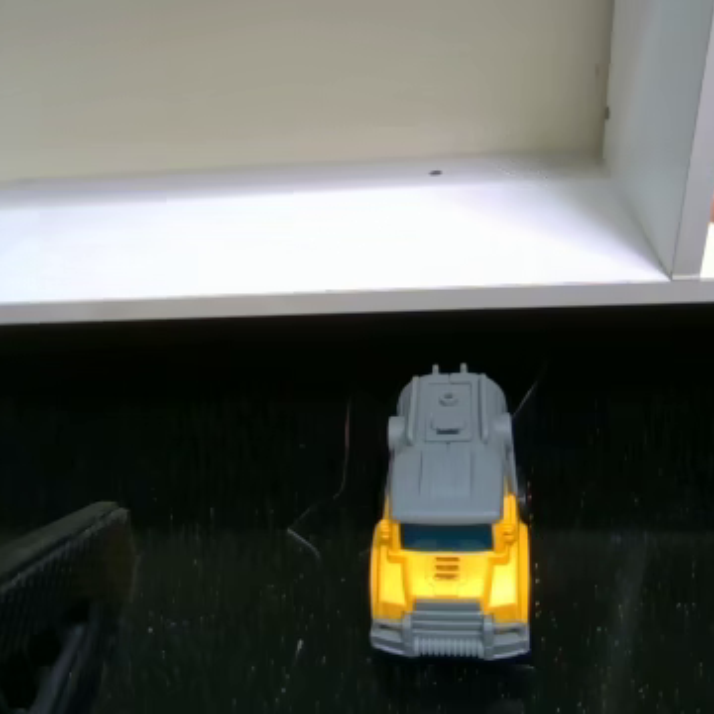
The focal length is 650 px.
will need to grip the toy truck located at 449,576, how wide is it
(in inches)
2 inches.

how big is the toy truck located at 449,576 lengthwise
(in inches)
4 inches.

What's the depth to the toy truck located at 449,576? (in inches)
9 inches.

